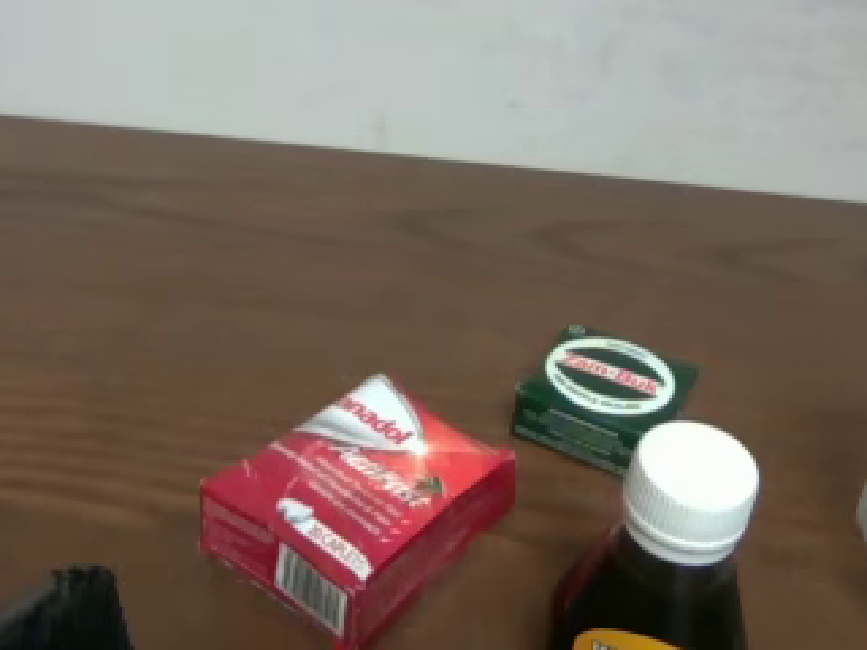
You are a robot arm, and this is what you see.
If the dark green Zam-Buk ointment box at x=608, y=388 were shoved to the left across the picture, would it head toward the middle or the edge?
the middle
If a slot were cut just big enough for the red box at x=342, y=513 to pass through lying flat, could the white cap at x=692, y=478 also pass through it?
yes
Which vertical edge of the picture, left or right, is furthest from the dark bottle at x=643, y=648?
left
